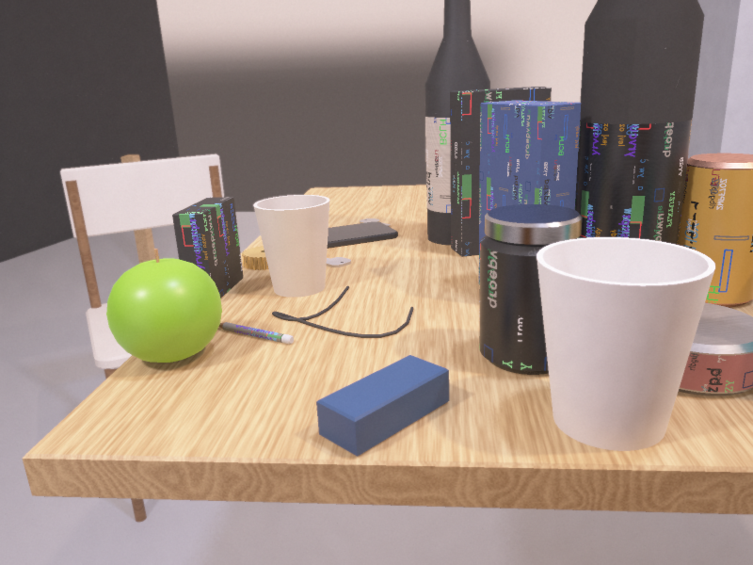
What is the distance between the point at (x=441, y=96) and the jar at pixel (x=518, y=282), measured point to point?
a: 250 millimeters
b: 362 millimeters
b
What is the distance between the camera and the jar at pixel (x=518, y=282)?
a: 857 millimeters
b: 402 millimeters
c: 1825 millimeters
b
Can you measure the block at pixel (x=382, y=403) to the can at pixel (x=721, y=222)?
a: 171 millimeters
b: 44 millimeters
c: 336 millimeters
d: 87 millimeters
c
Check whether the distance from the camera to the cup at pixel (x=618, y=334) exceeds 640 millimeters.
a: No
b: Yes
a
Is the block at pixel (x=382, y=403) located more distant from the camera compared to the can at pixel (x=721, y=222)?
a: Yes
b: No
b
In this picture, how far from the camera is the point at (x=135, y=91)?
a: 7368 millimeters
b: 5097 millimeters
b
depth from camera for the point at (x=630, y=38)
a: 1975 millimeters
b: 465 millimeters
c: 4073 millimeters
d: 958 millimeters
b
Please estimate how far the cup at pixel (x=618, y=334) lies from the point at (x=135, y=91).
a: 2825 millimeters
b: 5472 millimeters
b
